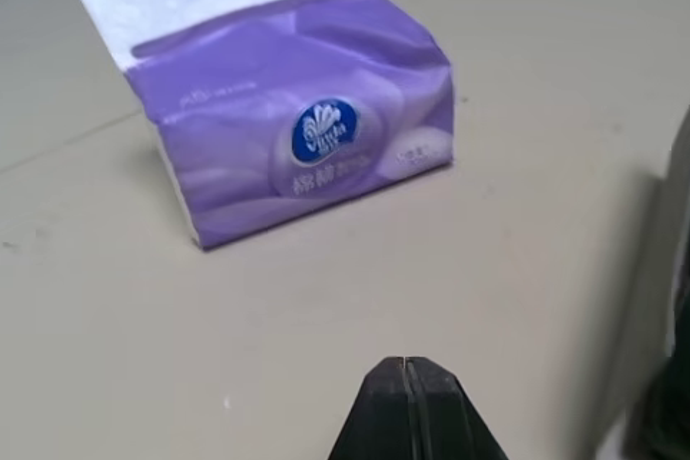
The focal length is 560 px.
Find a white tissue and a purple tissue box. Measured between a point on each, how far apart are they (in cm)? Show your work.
White tissue: at (136, 3), depth ≈ 21.1 cm
Purple tissue box: at (295, 106), depth ≈ 20.4 cm
Offset in the image plane ≈ 7.5 cm
Depth offset = 21.1 - 20.4 = 0.7 cm
Total distance = sqrt(offset in the image plane^2 + depth offset^2) = sqrt(7.5^2 + 0.7^2) = 7.5 cm
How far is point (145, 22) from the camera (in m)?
0.213
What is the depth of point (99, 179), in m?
0.285
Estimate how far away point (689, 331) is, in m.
0.143
